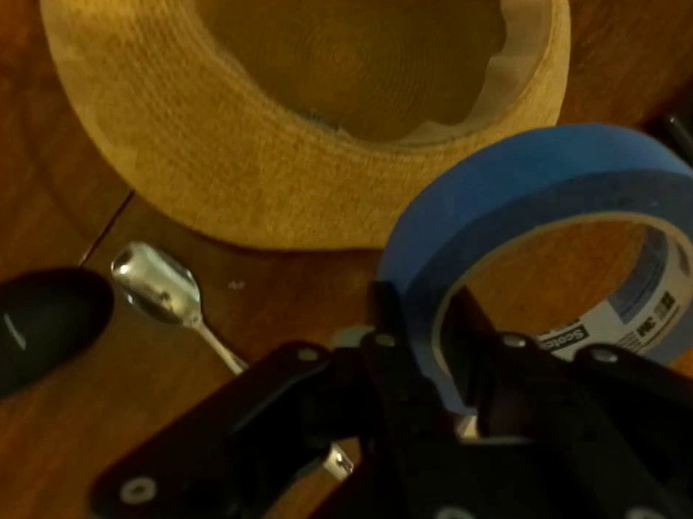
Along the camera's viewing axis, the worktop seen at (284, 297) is 36.7cm out.
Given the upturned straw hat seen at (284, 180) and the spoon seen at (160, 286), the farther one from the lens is the spoon.
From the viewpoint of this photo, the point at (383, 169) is 26.9cm away.
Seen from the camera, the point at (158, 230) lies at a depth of 35.4cm.
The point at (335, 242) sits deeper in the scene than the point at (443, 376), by 12.5cm.
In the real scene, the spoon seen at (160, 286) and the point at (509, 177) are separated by 25.9cm, point to point.
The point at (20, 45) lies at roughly 34.2cm from the camera.
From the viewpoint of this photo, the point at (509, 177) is 13.8cm away.
